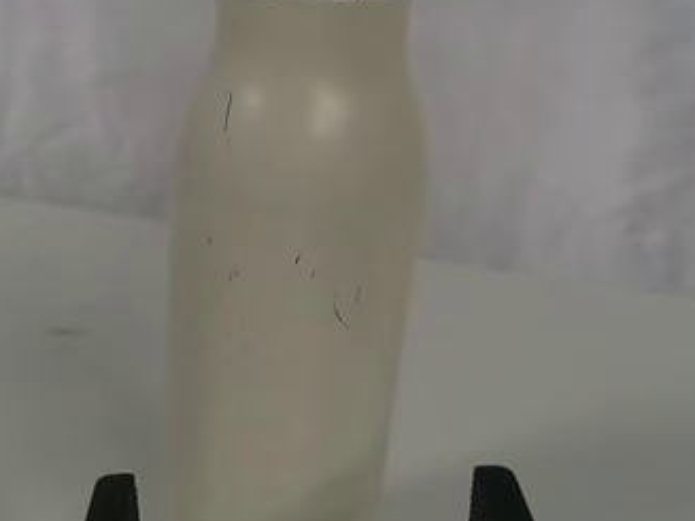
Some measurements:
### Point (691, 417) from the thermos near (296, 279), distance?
Roughly 29.7 centimeters.

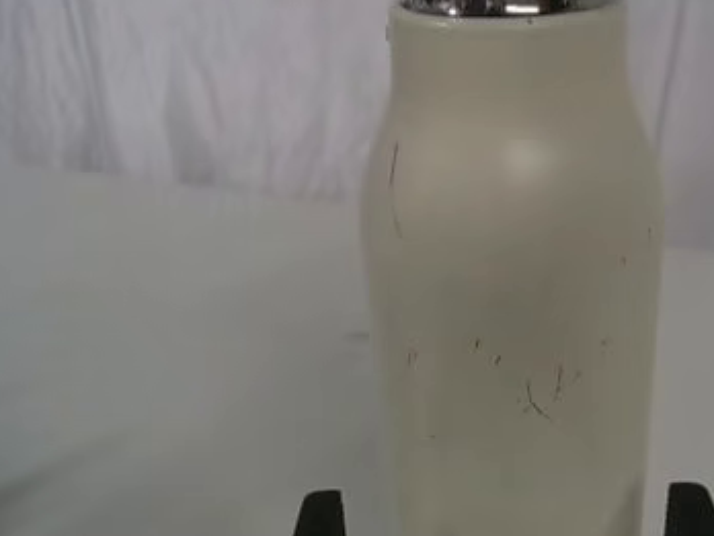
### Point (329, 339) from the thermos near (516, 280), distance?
Roughly 28.9 centimeters.

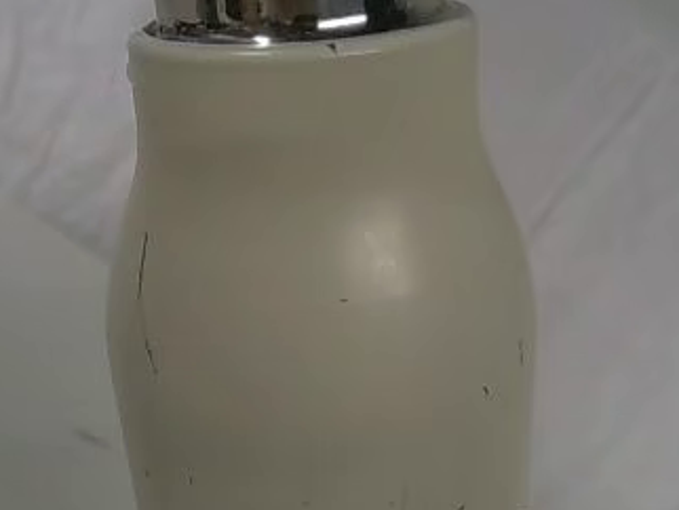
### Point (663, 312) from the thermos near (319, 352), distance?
Roughly 45.6 centimeters.

